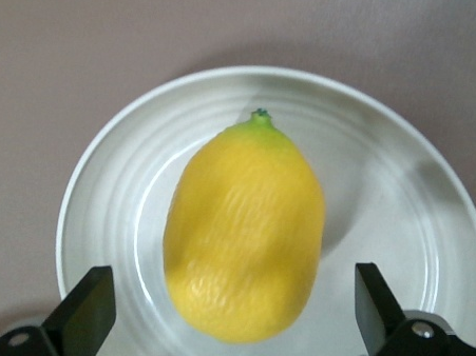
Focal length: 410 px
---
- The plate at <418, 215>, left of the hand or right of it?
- right
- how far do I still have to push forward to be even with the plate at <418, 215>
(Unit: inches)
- 0.5 inches
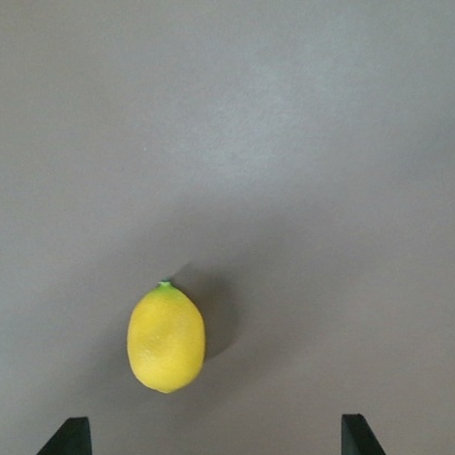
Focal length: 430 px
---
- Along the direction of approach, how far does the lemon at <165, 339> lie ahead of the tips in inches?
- 6.5 inches
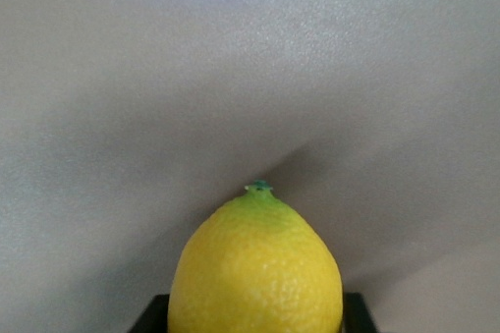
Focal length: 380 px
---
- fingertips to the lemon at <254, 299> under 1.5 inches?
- no
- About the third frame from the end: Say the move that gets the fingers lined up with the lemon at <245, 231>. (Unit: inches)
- 0.2 inches right and 1.0 inches up
